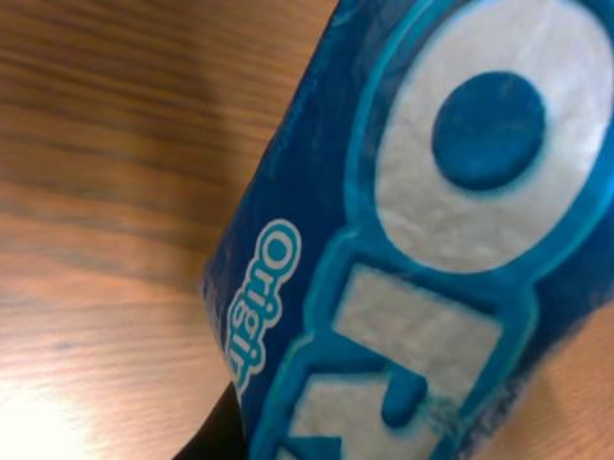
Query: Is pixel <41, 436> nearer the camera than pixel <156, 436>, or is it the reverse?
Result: Pixel <41, 436>.
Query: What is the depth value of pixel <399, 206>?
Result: About 6.2 cm.
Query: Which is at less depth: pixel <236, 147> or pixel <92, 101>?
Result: Pixel <92, 101>.
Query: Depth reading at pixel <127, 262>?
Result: About 16.9 cm.
